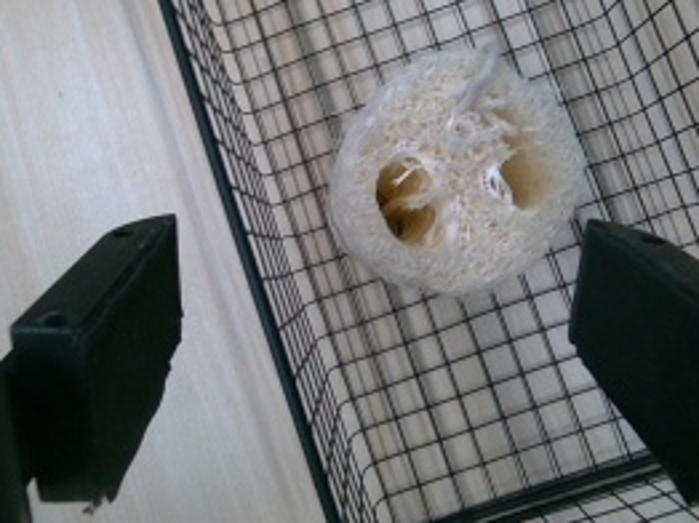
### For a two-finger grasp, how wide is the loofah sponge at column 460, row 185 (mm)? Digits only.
59

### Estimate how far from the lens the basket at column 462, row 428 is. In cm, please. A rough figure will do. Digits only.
22

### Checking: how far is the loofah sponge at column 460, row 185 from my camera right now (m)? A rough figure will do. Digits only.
0.15

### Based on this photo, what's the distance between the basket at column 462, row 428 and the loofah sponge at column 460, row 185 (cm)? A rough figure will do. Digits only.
12

